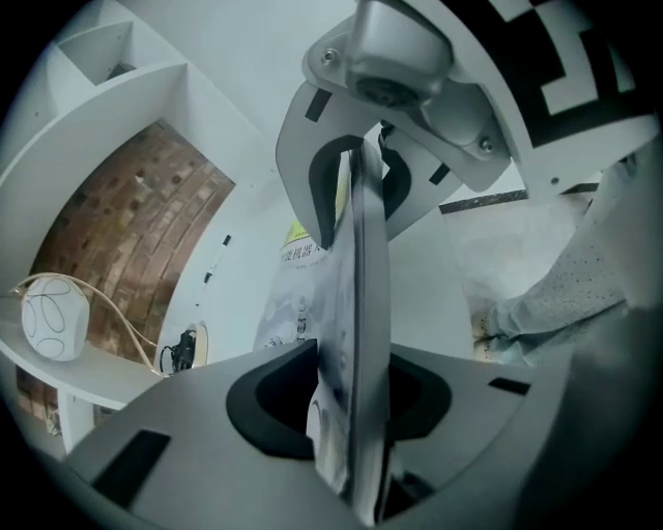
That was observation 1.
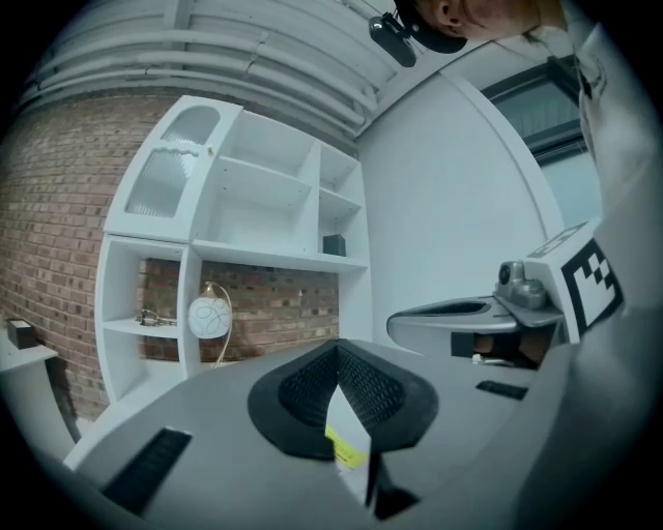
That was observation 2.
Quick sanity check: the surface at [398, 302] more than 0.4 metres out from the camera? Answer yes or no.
Yes
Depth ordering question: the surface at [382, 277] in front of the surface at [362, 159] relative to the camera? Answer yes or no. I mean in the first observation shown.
Yes
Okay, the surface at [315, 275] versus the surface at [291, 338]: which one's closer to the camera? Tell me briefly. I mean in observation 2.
Looks like the surface at [291, 338].
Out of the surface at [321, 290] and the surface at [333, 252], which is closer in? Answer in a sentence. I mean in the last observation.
The surface at [333, 252] is nearer the lens.
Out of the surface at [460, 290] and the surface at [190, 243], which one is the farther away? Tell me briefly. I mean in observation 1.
The surface at [190, 243], I'd say.
